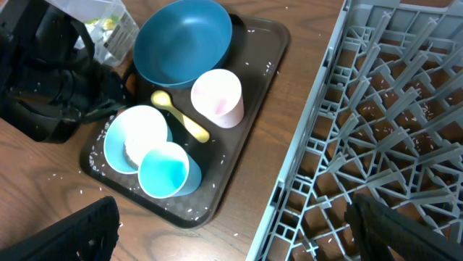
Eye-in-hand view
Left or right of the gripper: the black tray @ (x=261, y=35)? right
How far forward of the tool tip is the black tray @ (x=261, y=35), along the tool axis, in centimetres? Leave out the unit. 42.7
